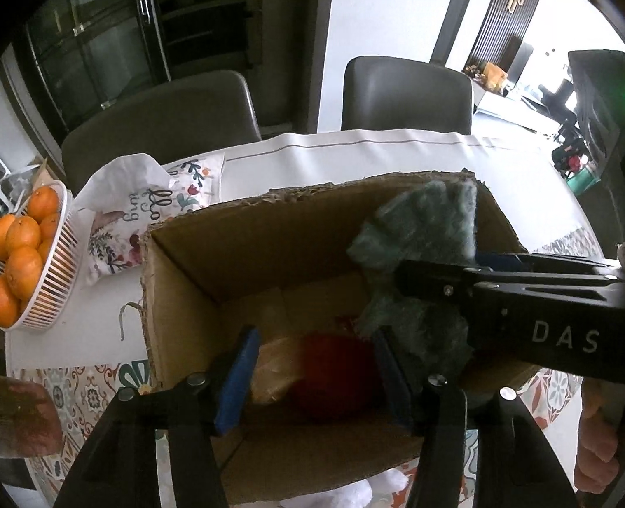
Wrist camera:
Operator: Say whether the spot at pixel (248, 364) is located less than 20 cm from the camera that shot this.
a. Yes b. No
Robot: a.
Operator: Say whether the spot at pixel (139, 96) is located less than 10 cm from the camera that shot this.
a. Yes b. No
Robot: b.
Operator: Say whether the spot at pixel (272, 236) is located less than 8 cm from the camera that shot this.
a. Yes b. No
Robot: b.
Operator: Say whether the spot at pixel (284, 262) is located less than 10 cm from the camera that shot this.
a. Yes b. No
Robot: b.
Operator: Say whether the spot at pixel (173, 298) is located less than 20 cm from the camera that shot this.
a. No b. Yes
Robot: b.
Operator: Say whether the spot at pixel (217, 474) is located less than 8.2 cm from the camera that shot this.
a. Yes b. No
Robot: a.
